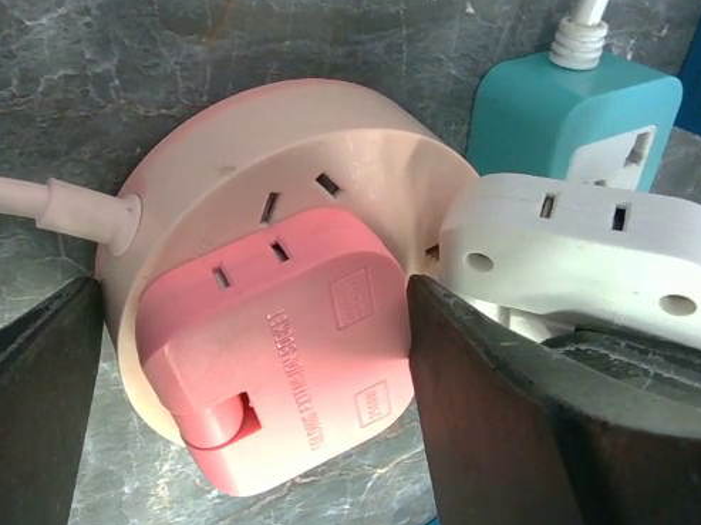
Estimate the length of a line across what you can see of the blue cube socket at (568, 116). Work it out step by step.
True size ≈ 5.6 cm
Endpoints: (474, 107), (669, 126)
Size in pixels = √((669 − 474)² + (126 − 107)²) = 196 px
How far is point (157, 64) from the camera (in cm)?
13.5
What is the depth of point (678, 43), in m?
0.21
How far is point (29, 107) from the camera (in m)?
0.13
